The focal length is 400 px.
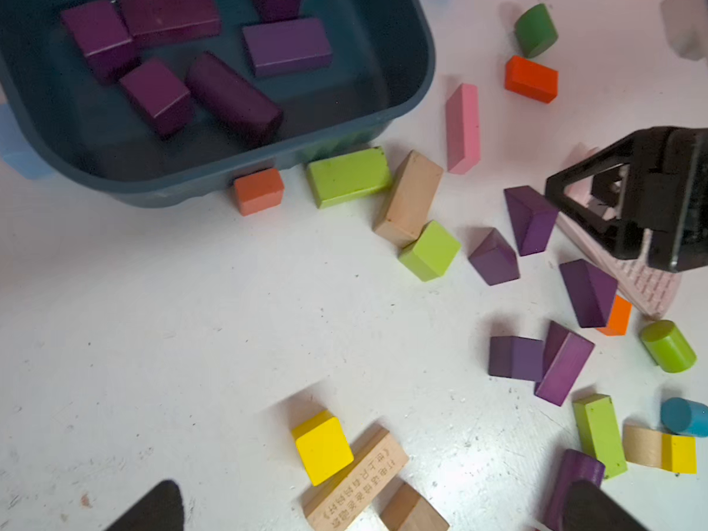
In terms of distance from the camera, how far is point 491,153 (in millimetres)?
347

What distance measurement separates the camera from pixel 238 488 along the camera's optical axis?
0.832 feet

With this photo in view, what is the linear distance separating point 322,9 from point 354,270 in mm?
199

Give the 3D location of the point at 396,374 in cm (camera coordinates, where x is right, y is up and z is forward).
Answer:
(3.3, -7.7, 29.2)

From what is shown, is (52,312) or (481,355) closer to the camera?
(52,312)

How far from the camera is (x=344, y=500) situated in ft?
0.833

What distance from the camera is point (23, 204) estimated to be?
0.825 ft

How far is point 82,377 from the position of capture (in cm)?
24.3

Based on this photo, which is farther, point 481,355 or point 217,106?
point 481,355

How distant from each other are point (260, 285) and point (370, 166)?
11.5 cm

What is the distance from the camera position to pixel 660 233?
0.645 feet

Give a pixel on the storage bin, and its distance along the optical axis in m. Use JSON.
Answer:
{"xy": [172, 185], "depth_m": 0.211}

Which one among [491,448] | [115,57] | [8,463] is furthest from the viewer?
[491,448]

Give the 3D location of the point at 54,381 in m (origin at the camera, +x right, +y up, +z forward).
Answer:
(-0.176, -0.064, 0.239)

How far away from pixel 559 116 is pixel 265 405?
35.5 centimetres

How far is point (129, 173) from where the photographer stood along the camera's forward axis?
267 mm

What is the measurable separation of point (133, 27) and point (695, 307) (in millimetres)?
534

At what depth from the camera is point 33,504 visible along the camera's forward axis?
0.742 ft
